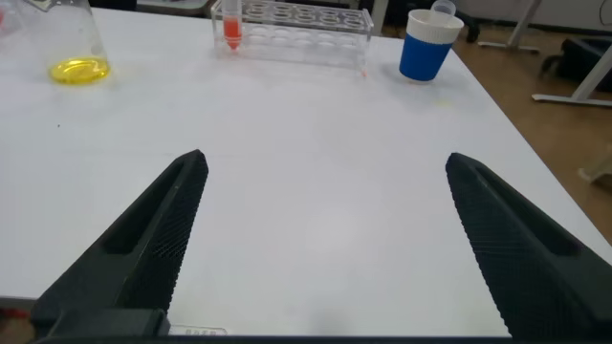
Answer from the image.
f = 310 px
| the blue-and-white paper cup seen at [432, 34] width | 6.5 cm |
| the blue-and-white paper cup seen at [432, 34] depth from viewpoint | 42.8 cm |
